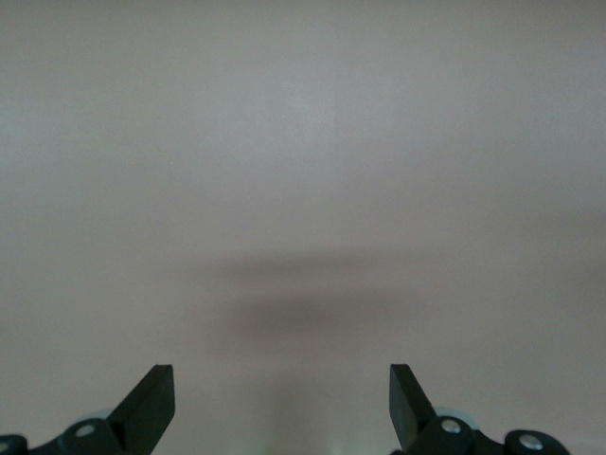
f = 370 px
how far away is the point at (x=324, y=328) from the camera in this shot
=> 63.8 cm
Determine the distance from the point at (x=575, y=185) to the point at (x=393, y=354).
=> 41.2 cm
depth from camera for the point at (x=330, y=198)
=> 60.3 cm
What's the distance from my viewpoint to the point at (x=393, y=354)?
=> 64.4 cm
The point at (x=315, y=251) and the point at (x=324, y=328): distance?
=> 13.7 cm
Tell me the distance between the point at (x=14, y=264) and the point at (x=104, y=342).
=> 20.3 cm
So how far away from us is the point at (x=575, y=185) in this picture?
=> 59.3 cm
